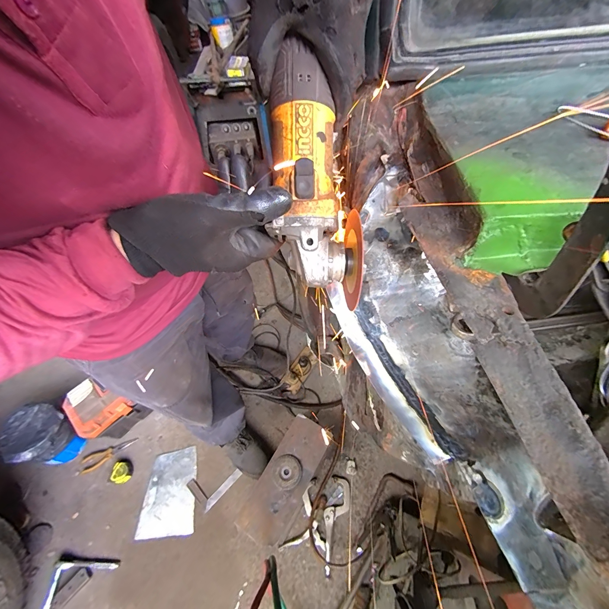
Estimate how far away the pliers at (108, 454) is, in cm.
113.3
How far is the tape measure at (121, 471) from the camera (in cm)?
107.2
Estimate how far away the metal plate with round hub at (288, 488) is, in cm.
82.2
